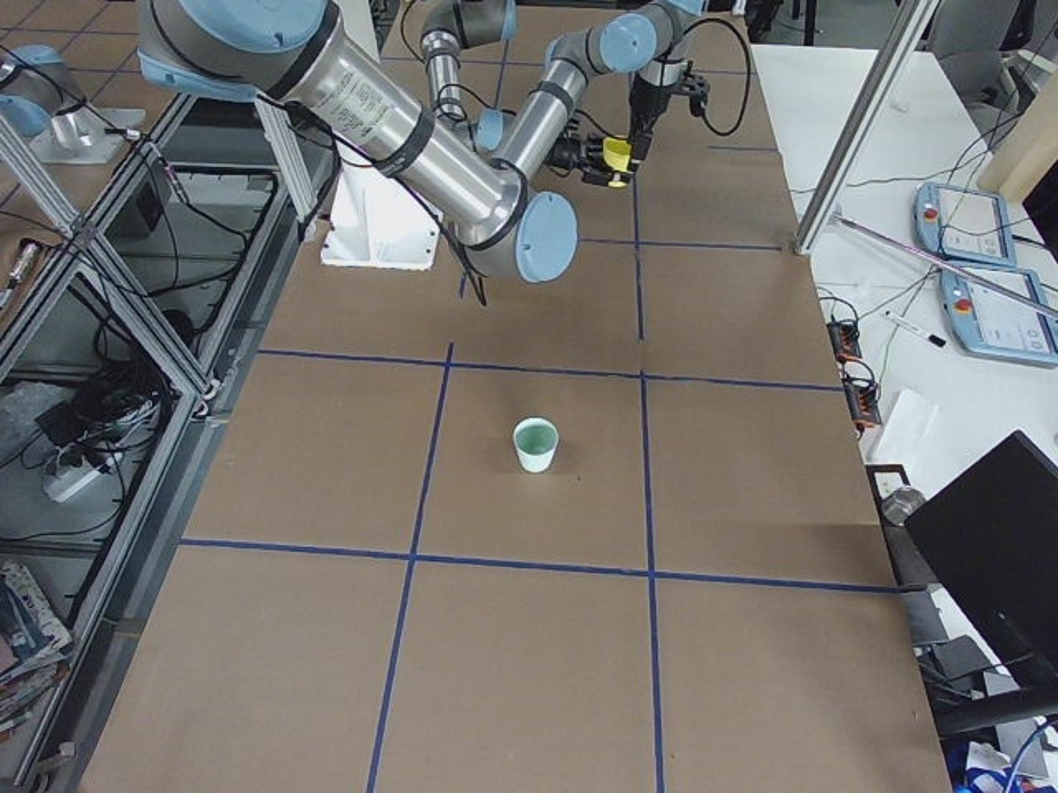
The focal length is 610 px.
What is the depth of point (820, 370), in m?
1.244
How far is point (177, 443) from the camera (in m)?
2.010
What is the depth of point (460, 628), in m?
0.956
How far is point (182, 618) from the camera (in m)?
0.966
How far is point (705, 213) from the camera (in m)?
1.523
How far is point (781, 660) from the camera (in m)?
0.931
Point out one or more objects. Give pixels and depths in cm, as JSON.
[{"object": "yellow plastic cup", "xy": [617, 152], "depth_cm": 127.1}, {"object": "stack of magazines", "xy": [35, 641], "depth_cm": 152.0}, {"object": "right black braided cable", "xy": [736, 28], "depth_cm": 208.8}, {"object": "black laptop", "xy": [992, 531], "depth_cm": 82.4}, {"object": "green plastic cup", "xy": [536, 438], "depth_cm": 112.6}, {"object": "aluminium frame post", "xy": [910, 25], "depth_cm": 101.4}]
